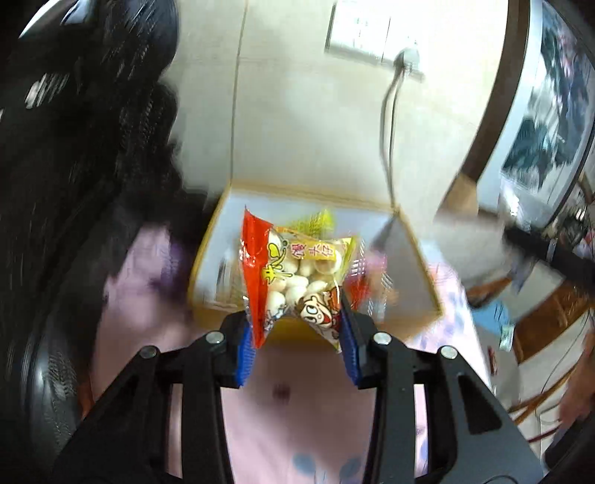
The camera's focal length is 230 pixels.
Q: Camera distance of the surface at (230, 112)?
Options: 32 cm | 17 cm
A: 32 cm
Q: How much distance separates the camera from the surface at (355, 120)?
Options: 34 cm | 24 cm
A: 34 cm
Q: From the camera, how far is the surface at (380, 85)?
Options: 29 cm | 15 cm
A: 29 cm
Q: How much farther away does the surface at (177, 159) sit than the surface at (198, 289)?
Options: 25 cm | 17 cm | 12 cm
A: 12 cm
